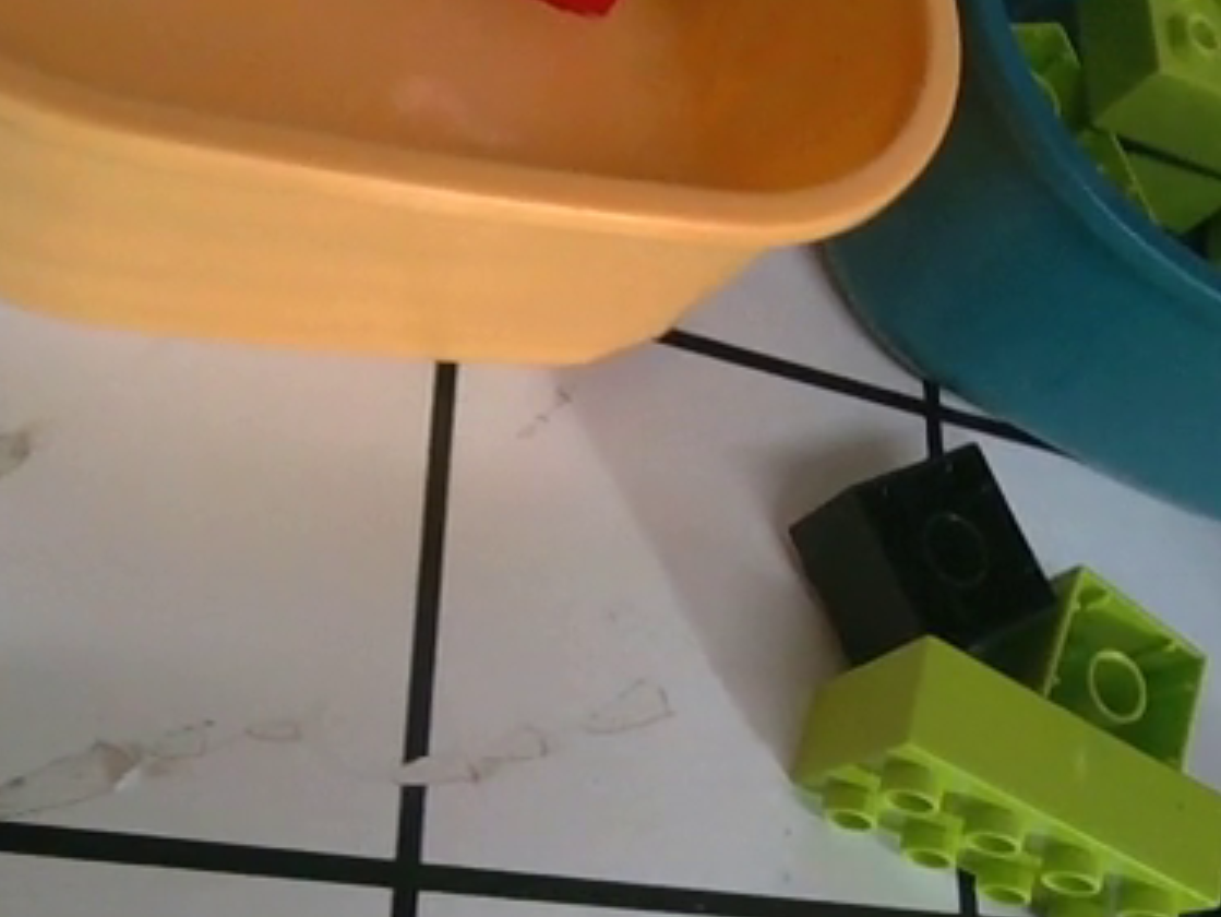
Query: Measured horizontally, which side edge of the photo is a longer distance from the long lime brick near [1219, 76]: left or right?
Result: Left.
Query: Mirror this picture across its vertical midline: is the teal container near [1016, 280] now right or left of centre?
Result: Left.
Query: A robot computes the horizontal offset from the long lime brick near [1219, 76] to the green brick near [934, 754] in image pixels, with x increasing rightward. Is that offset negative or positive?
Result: Negative.
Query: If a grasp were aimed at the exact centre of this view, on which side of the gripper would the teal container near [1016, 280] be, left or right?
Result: Right.
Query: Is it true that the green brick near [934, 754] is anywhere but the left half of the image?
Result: Yes.
